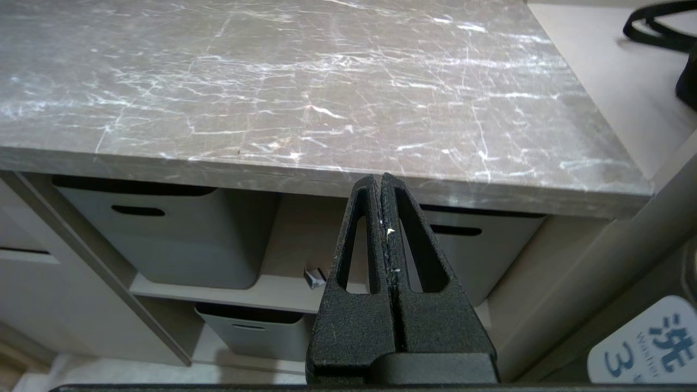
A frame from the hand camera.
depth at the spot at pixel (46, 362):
1.011 metres
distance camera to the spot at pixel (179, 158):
0.345 metres
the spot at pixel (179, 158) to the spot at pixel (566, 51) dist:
0.544 metres
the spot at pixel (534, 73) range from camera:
0.466 metres
